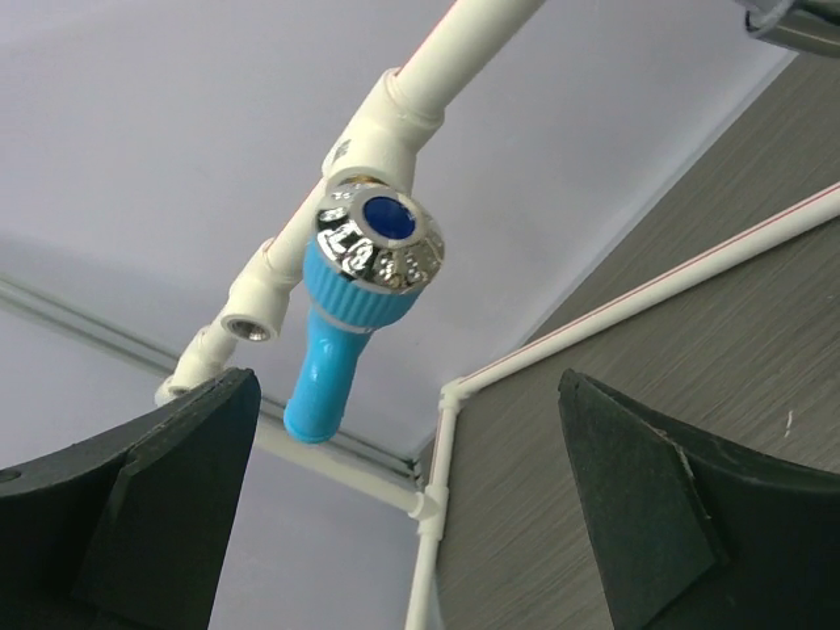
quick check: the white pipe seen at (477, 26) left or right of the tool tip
right
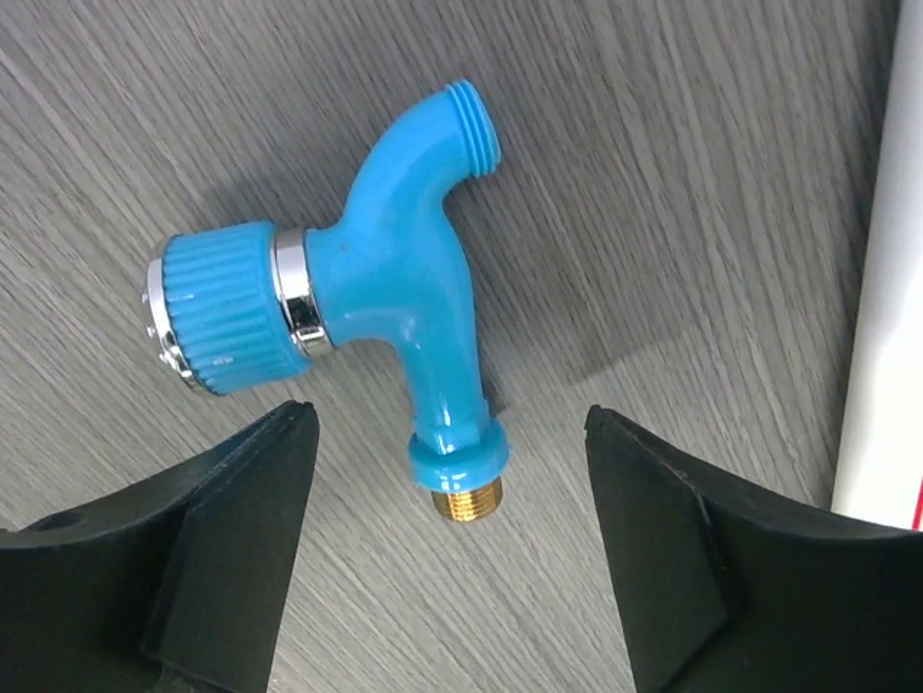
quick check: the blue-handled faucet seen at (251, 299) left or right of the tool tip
left
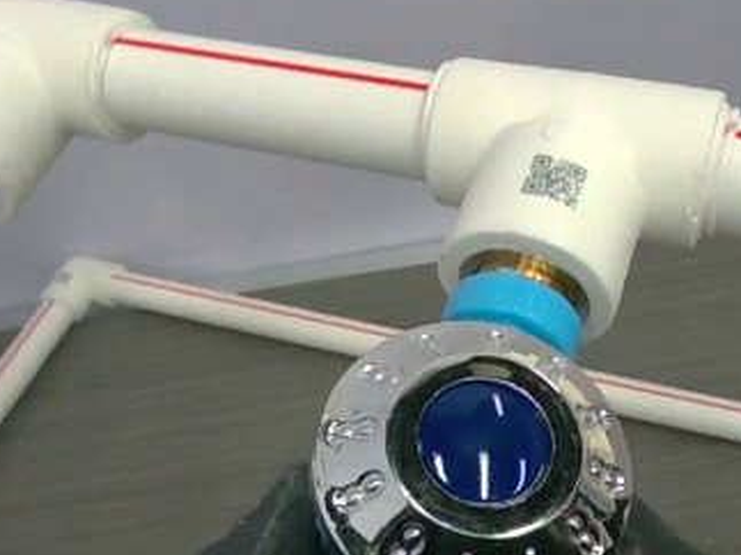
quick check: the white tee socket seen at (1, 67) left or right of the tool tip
left
